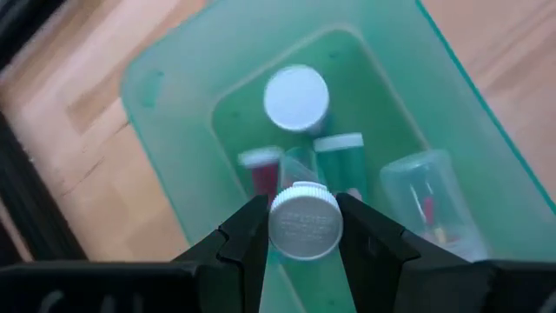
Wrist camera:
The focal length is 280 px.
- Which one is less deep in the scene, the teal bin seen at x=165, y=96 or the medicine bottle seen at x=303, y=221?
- The medicine bottle is closer to the camera.
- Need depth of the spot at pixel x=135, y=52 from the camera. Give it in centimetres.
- The depth is 22 centimetres.
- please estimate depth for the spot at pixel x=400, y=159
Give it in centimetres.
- Depth: 17 centimetres.
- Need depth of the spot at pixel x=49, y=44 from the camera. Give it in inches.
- I'd say 9 inches.
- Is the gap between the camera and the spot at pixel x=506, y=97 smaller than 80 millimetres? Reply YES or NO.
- NO
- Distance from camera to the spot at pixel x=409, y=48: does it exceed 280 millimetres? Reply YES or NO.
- NO
